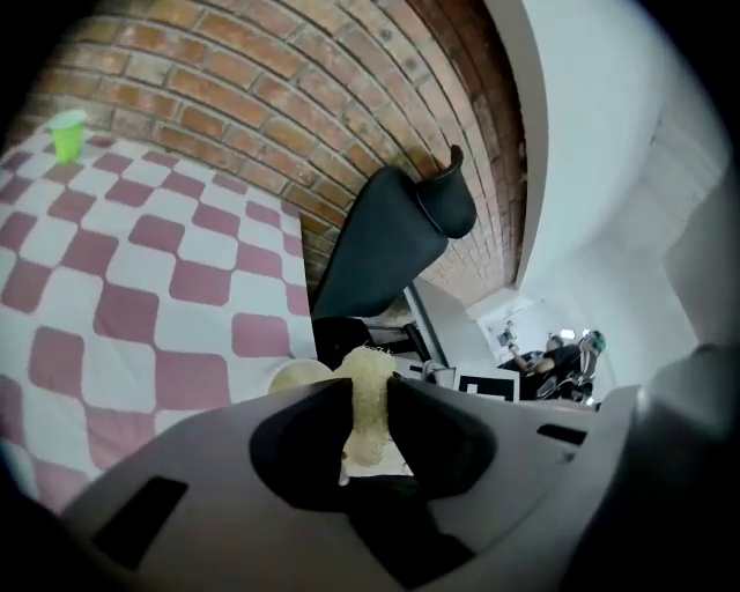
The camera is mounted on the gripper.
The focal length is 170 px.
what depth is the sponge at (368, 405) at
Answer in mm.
Around 97 mm

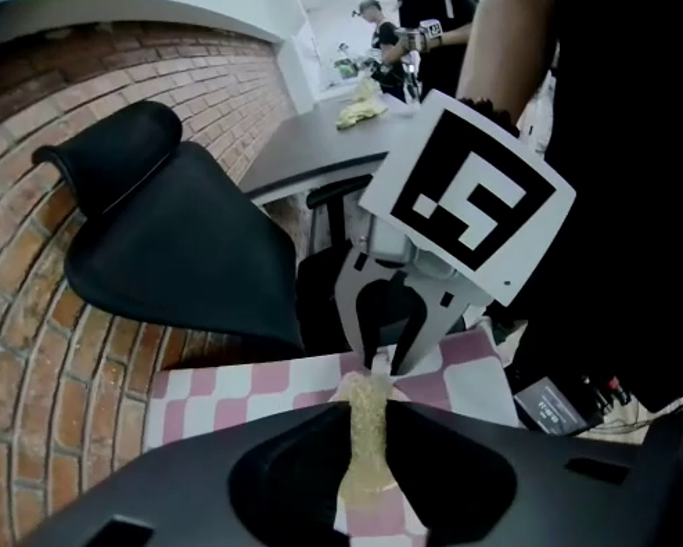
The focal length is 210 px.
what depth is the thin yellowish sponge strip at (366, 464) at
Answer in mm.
Around 81 mm

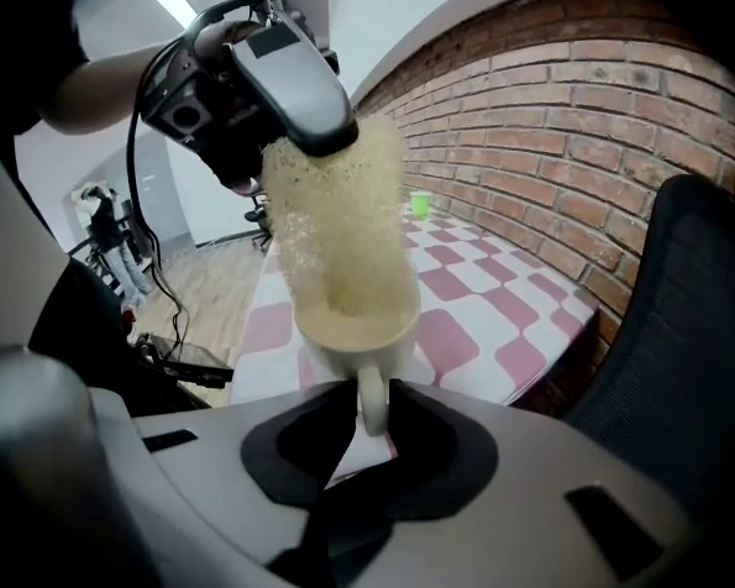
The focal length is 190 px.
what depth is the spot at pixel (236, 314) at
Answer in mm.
Around 1501 mm

